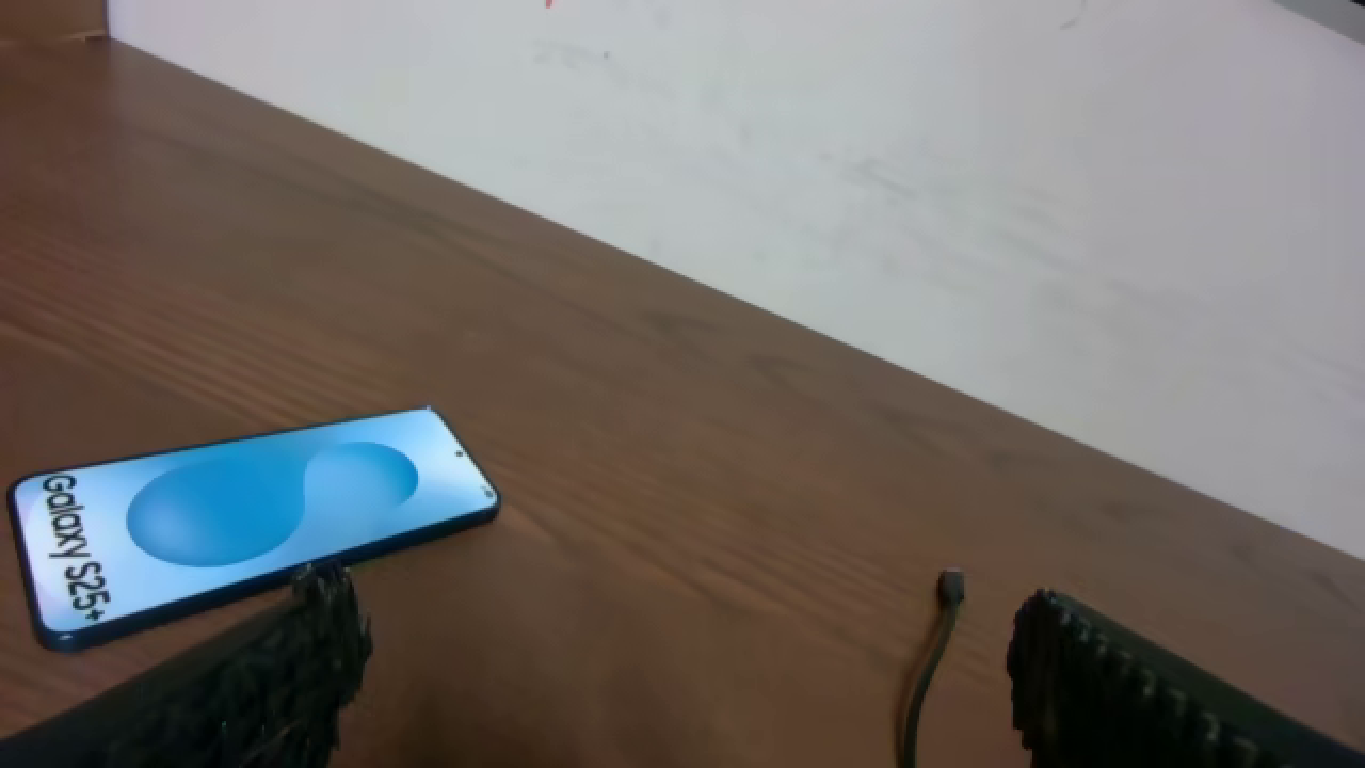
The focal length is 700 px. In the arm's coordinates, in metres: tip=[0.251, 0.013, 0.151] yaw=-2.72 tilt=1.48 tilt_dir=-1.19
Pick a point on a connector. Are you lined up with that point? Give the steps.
Connector: pixel (952, 585)
Spot straight below the gripper: below the image
Offset right in the image ≈ 0.222 m
Offset up in the image ≈ 0.209 m
Image right, in the arm's axes = (cos(yaw), sin(yaw)) = (cos(-2.72), sin(-2.72)) = (-0.912, -0.409)
Image up, in the arm's axes = (-sin(yaw), cos(yaw)) = (0.409, -0.912)
Move = offset right · image right + offset up · image up = 0.222 · (-0.912, -0.409) + 0.209 · (0.409, -0.912) = (-0.117, -0.281) m
Target = tip + move = (0.251, 0.013) + (-0.117, -0.281) = (0.134, -0.268) m
Distance to move = √((-0.117)² + (-0.281)²) = 0.304 m
Lined up (within 0.02 m)? 0.304 ≥ 0.02, so no
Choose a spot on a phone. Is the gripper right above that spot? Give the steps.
Phone: pixel (244, 513)
Spot straight below the gripper: below the image
Offset right in the image ≈ -0.121 m
Offset up in the image ≈ 0.134 m
Image right, in the arm's axes = (cos(yaw), sin(yaw)) = (cos(-2.72), sin(-2.72)) = (-0.912, -0.409)
Image up, in the arm's axes = (-sin(yaw), cos(yaw)) = (0.409, -0.912)
Move = offset right · image right + offset up · image up = -0.121 · (-0.912, -0.409) + 0.134 · (0.409, -0.912) = (0.165, -0.073) m
Target = tip + move = (0.251, 0.013) + (0.165, -0.073) = (0.416, -0.060) m
Distance to move = √(0.165² + (-0.073)²) = 0.180 m
Lined up (within 0.02 m)? 0.180 ≥ 0.02, so no
